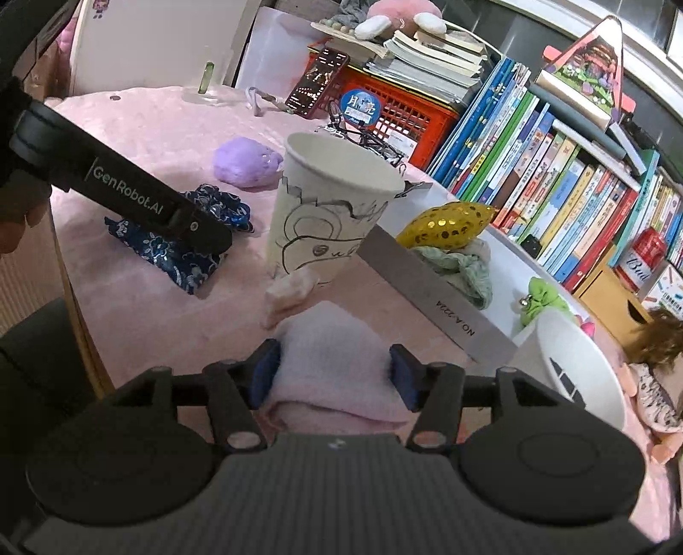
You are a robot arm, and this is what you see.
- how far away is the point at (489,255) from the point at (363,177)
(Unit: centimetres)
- ~14.5 cm
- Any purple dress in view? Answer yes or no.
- no
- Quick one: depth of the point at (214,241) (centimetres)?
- Roughly 16.8 cm.
